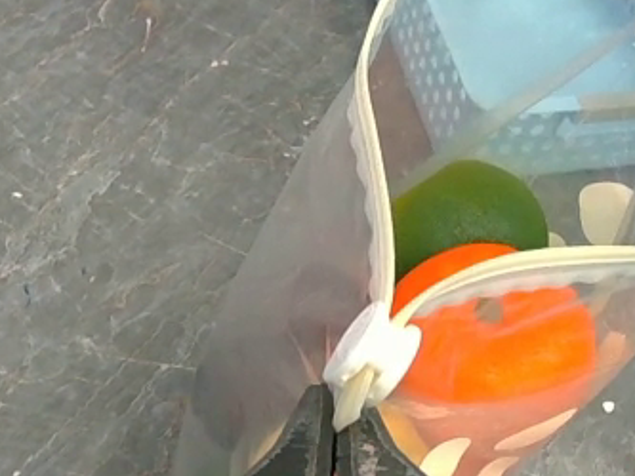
> Distance of the point at (222, 261) relative to the point at (388, 454), in cm? Digits only.
34.2
> The point at (521, 475): less than 20 centimetres from camera? Yes or no?
no
> The point at (388, 454) and the point at (245, 54): which one is nearer to the camera?
point at (388, 454)
> which is nearer, the point at (0, 21) or the point at (370, 248)
point at (370, 248)
> What's the camera's distance to the point at (159, 8), in cm? Digits only.
55.2
> camera to the point at (222, 261) distance pls
I need it in cm. Digits only.
43.9
> Q: distance between the point at (521, 475) and the point at (370, 248), in cm? Digits only.
29.4
> How far are the point at (0, 21) and the point at (159, 8) from each other, in cm? Digits only.
10.7
